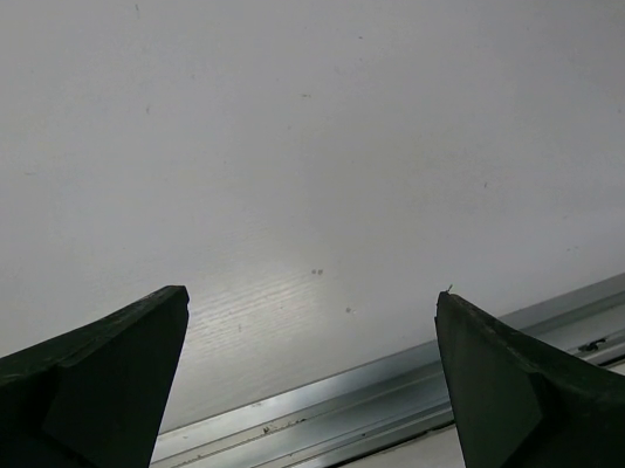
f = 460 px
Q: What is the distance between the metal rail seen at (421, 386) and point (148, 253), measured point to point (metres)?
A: 0.253
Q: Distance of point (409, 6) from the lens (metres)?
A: 0.435
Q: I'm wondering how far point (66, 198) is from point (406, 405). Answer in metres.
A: 0.338
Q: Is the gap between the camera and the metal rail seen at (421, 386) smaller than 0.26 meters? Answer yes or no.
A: No.
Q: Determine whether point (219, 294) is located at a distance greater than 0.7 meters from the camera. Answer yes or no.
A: No.
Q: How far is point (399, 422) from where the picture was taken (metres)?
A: 0.361
